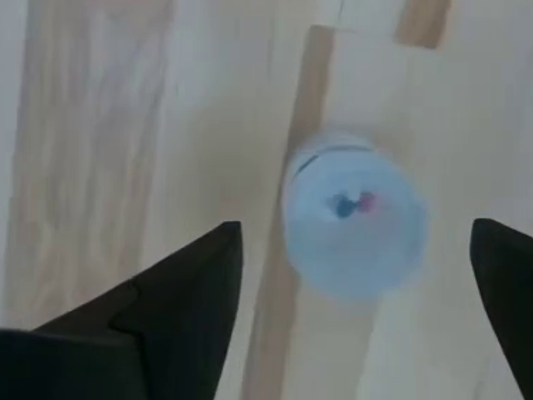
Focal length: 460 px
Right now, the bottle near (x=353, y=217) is 0.013m from the gripper tips.
